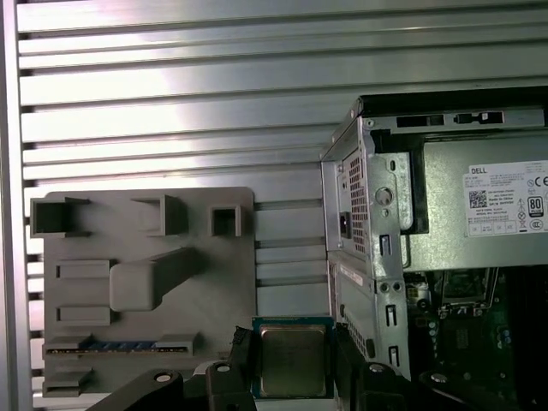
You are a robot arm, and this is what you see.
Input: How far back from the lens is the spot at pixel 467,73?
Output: 36.1 centimeters
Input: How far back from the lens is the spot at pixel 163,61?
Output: 36.2 centimeters
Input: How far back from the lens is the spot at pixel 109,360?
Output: 34.4 centimeters
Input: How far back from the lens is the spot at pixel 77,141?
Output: 36.0 centimeters
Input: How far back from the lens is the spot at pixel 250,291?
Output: 34.9 centimeters
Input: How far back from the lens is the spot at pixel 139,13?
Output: 36.4 centimeters
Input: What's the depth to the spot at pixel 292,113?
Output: 36.0 centimeters
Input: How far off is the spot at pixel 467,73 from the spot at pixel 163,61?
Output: 32.8 centimeters
